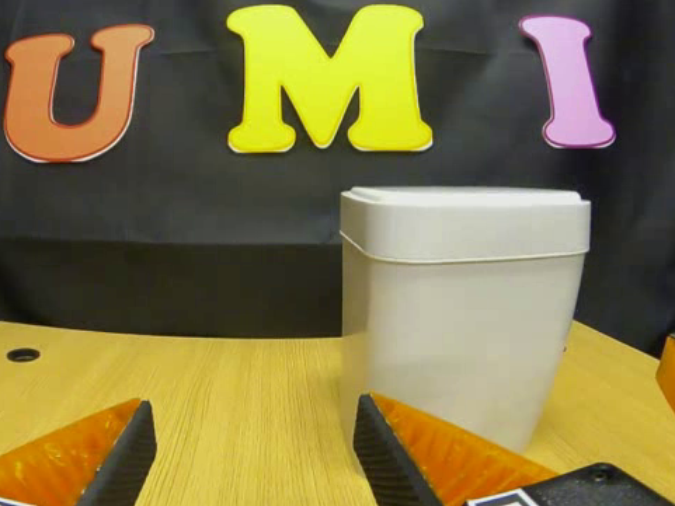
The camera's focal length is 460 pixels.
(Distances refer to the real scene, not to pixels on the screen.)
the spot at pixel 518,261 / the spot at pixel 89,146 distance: 64.2 cm.
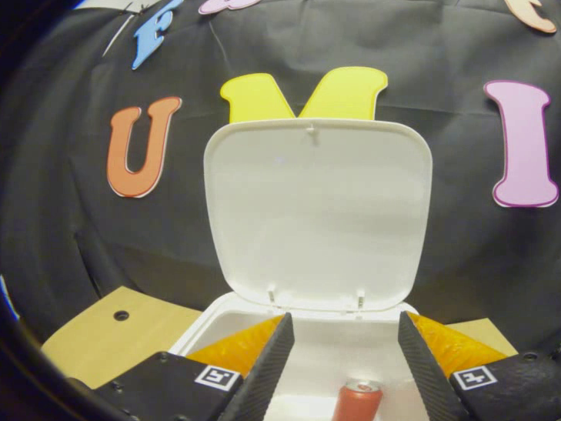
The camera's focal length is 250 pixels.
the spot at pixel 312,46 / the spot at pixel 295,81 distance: 10.7 cm.
